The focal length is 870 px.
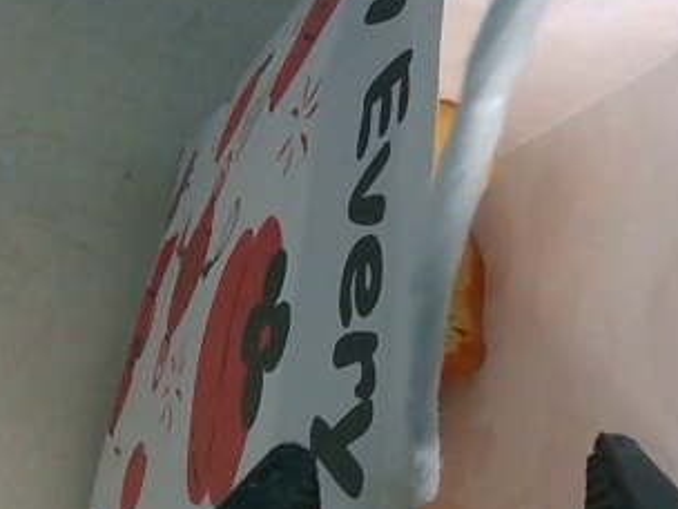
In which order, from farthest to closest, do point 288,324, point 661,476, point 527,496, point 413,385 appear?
point 527,496
point 288,324
point 413,385
point 661,476

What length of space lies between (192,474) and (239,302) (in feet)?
0.115

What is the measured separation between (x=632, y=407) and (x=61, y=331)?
0.688 feet

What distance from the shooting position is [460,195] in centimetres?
10.7

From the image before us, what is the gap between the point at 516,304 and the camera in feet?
1.028

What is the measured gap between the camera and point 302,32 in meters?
0.210

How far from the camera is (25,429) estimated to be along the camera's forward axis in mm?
330

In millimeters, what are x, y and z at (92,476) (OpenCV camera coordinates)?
(-88, 80, 336)

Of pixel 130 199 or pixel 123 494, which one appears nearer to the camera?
pixel 123 494

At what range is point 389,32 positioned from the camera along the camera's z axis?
13.6 centimetres

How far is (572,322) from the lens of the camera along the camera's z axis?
283mm

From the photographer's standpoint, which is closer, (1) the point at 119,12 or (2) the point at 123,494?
(2) the point at 123,494

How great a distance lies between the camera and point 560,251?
0.961 feet

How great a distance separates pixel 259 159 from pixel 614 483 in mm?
132

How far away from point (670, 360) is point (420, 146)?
0.514 ft

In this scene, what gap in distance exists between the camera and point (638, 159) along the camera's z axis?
0.261 meters

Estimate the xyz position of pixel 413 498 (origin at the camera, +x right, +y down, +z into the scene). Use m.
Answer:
(0.008, 0.027, 0.098)

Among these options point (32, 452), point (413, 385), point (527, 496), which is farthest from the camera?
point (32, 452)

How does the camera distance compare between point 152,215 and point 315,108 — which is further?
point 152,215

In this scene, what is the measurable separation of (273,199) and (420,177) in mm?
66

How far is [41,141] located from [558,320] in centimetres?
21.1

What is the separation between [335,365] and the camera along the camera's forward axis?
0.125 metres

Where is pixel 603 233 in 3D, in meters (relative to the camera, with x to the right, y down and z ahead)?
(0.085, -0.007, 0.274)
